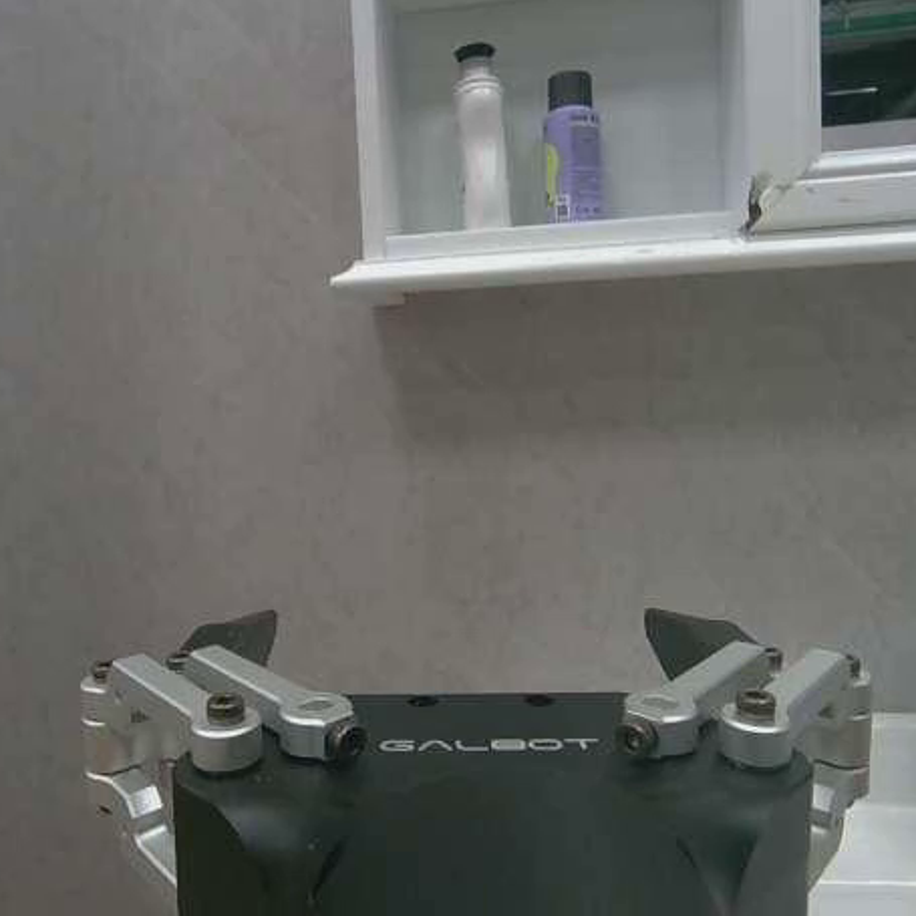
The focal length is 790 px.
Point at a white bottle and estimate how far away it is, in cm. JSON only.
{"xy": [480, 91], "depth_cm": 58.1}
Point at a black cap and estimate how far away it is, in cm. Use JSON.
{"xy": [568, 85], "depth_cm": 57.9}
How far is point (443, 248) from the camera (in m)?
0.568
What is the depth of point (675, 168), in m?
0.632
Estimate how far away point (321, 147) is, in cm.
67.3
